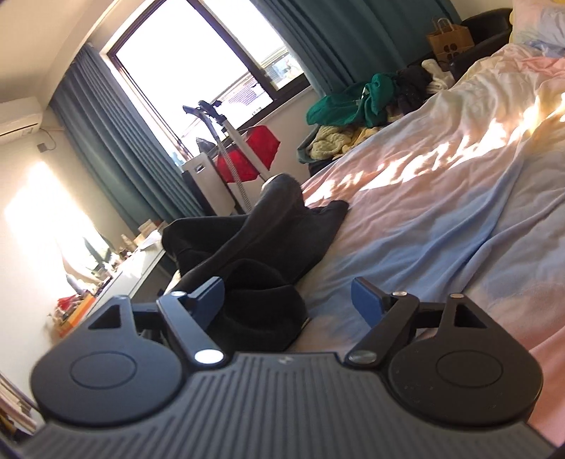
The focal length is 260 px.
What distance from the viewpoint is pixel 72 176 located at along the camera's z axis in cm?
164.0

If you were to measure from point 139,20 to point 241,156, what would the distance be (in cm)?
160.1

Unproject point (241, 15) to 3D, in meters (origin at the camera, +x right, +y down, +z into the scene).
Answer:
(-0.325, -1.436, 1.423)

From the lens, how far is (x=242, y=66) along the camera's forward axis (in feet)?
5.352

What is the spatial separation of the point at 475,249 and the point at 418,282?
0.074 m

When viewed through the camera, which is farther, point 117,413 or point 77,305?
point 77,305

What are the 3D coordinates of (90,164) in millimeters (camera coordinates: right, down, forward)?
(-1646, -462, 1701)

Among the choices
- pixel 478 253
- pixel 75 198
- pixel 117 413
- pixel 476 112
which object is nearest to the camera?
pixel 117 413

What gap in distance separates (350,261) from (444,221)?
144mm

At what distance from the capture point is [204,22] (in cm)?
145.6

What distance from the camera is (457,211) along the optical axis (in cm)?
29.7

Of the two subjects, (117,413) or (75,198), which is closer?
(117,413)

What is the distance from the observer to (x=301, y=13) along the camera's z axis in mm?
1263

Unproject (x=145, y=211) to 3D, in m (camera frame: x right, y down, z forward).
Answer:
(-1.146, -0.063, 1.902)

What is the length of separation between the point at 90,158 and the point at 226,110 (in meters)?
1.197

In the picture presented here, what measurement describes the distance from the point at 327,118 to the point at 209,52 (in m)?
1.044

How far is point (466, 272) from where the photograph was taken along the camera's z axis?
0.214 metres

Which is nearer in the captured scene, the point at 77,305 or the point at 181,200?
the point at 77,305

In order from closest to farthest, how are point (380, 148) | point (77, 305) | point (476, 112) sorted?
point (476, 112) < point (380, 148) < point (77, 305)

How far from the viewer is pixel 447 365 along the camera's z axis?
4.8 centimetres

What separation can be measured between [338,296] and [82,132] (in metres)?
2.326

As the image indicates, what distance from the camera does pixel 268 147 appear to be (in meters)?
1.417

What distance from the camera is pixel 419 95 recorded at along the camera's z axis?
104.7 cm
